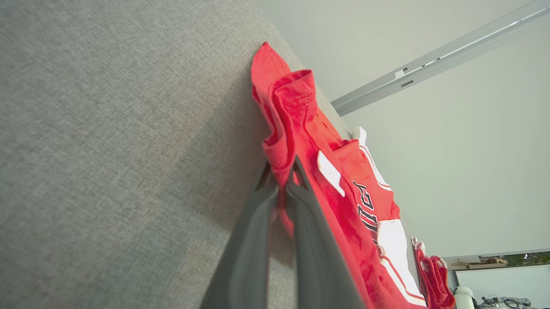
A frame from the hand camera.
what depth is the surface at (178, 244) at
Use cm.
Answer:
About 11.4 centimetres from the camera.
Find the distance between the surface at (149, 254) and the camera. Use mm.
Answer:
Around 103 millimetres.
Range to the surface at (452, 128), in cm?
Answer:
Somewhere near 68.6 centimetres.
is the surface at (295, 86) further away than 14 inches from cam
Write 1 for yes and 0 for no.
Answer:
0
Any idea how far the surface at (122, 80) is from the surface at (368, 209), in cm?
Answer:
~31.1 centimetres
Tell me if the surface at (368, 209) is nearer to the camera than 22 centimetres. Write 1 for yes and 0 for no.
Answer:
0
